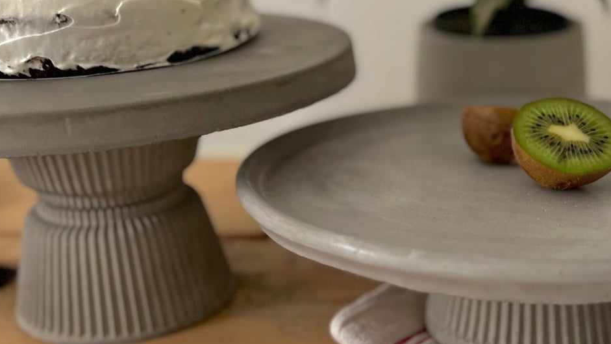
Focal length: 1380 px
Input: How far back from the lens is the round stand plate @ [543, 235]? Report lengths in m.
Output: 0.571 metres
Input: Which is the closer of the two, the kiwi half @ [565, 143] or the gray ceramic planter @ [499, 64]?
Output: the kiwi half
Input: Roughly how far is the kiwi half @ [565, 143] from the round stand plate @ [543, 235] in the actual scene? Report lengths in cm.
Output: 6.3 centimetres
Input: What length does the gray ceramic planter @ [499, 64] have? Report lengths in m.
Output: 0.100 metres
